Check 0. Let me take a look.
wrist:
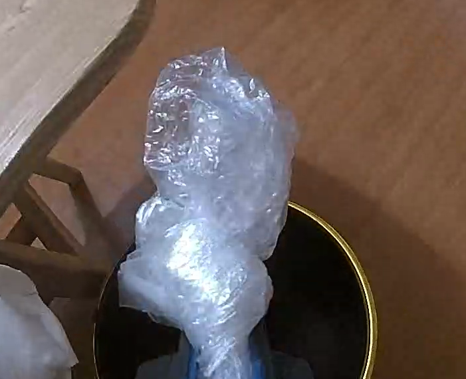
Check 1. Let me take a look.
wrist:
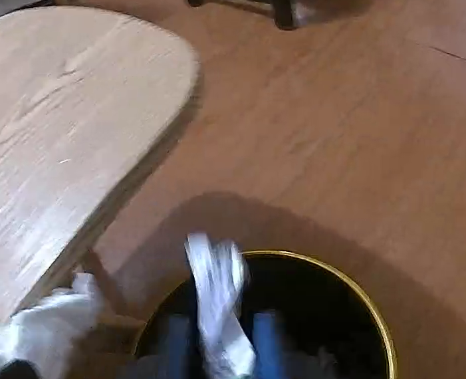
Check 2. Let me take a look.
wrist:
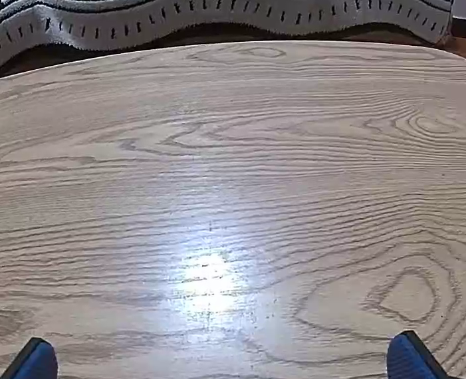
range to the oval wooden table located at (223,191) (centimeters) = 30.2
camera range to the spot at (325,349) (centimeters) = 20.9
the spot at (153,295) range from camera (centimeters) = 23.8
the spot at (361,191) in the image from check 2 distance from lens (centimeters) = 30.1
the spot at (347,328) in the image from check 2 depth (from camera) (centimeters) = 21.8
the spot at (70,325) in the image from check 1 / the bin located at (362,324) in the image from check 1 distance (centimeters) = 28.2
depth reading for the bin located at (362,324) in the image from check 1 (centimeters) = 35.9
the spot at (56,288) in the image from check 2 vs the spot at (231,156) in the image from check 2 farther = spot at (231,156) in the image from check 2
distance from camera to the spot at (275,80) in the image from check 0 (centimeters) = 75.1
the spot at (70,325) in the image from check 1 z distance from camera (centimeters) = 17.1
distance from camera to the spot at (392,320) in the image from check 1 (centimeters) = 55.7
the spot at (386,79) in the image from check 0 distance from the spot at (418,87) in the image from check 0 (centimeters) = 6.0
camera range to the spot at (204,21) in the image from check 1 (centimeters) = 116.3
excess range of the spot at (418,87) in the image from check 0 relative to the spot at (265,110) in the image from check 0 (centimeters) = 53.6
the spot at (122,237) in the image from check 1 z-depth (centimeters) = 76.8
